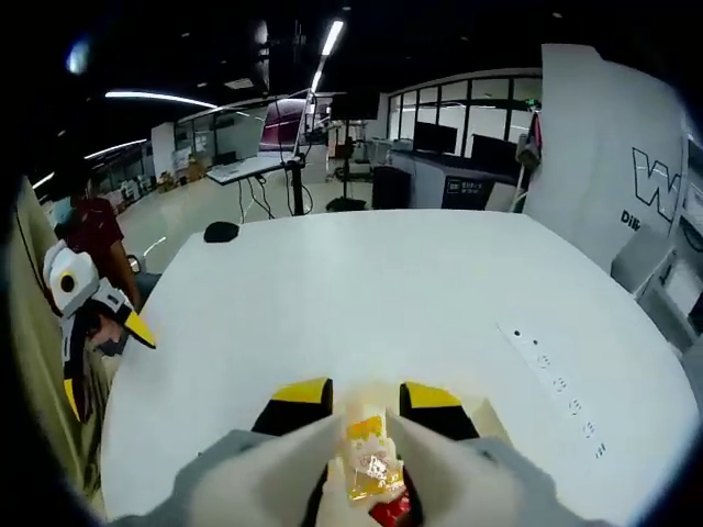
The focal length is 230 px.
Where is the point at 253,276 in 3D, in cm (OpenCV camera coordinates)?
(-18.3, 0.1, 36.1)

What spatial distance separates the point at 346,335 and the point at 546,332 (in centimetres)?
30.4

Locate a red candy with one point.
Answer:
[391,512]

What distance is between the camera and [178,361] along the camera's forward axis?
0.209m

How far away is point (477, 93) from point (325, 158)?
321.8 centimetres

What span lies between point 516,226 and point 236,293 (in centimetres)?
78.9

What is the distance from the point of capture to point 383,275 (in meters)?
0.376

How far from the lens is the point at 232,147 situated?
4213 millimetres

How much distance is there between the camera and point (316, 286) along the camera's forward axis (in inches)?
13.68

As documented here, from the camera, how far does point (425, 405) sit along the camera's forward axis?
0.084 m

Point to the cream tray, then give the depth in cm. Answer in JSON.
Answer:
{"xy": [486, 422], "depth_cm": 15.6}

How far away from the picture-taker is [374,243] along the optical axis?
1.531 feet

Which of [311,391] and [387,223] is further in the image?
[387,223]

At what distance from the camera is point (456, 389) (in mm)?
210

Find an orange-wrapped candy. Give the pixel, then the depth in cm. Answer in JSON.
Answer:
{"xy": [369, 448], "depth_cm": 14.2}

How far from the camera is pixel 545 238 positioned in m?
0.575

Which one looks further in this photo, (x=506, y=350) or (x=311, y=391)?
(x=506, y=350)

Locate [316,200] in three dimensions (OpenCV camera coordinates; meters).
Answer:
(-0.617, -1.039, 3.041)

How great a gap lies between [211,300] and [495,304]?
447 mm

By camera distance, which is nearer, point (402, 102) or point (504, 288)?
point (504, 288)
